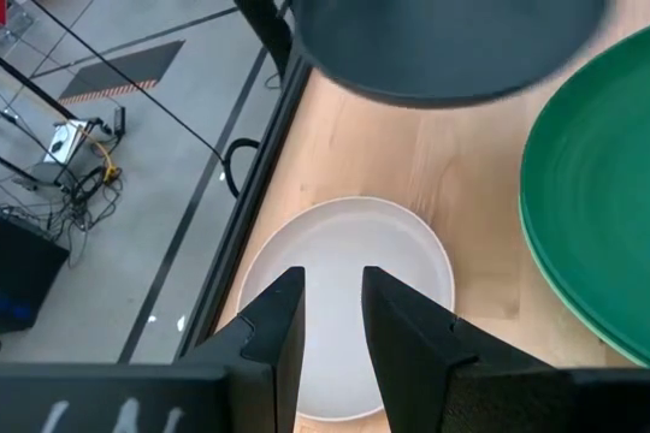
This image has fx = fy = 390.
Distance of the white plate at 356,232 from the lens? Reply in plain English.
As far as I can tell, the white plate at 356,232 is 14.1 inches from the camera.
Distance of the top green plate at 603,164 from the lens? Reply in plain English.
As far as I can tell, the top green plate at 603,164 is 10.5 inches from the camera.
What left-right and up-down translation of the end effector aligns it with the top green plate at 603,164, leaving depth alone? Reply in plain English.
For a straight-on approach to the top green plate at 603,164, shift the end effector 7.8 inches right and 0.0 inches up.
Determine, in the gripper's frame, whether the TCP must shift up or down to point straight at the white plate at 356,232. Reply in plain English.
For pointing at the white plate at 356,232, the required vertical shift in the gripper frame is down.
